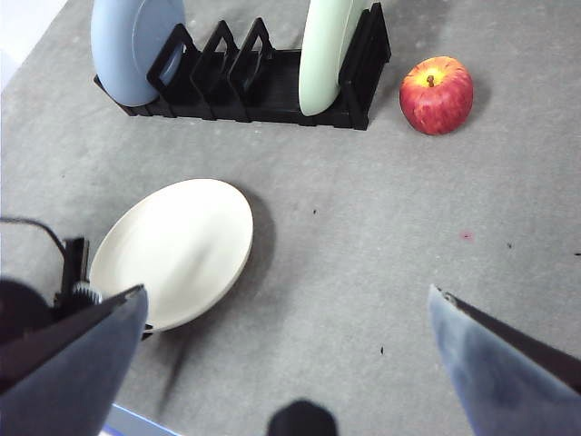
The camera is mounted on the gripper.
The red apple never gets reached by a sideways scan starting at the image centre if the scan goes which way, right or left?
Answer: left
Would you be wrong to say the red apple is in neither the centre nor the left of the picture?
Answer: no
